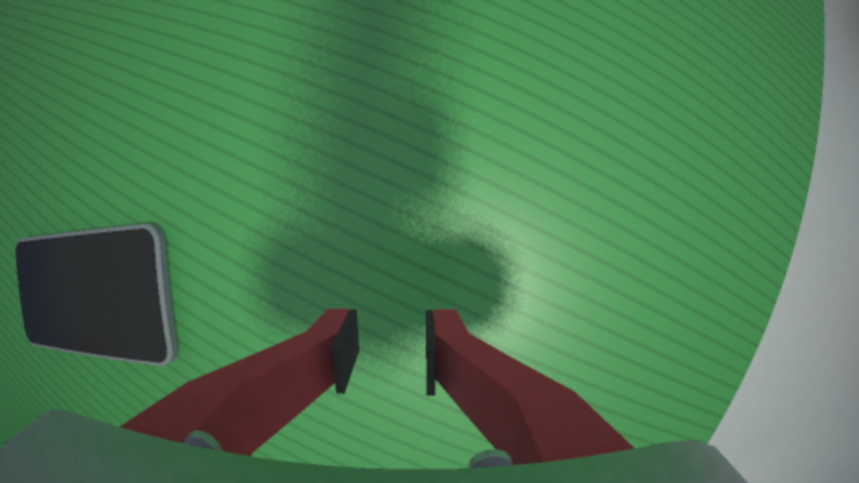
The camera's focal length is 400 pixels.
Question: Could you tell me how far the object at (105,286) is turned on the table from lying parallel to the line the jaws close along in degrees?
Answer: 3

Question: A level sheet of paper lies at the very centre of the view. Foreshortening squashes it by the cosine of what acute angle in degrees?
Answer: 3

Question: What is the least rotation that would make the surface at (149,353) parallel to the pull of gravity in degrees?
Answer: 90

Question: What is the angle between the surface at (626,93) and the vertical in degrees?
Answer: 90

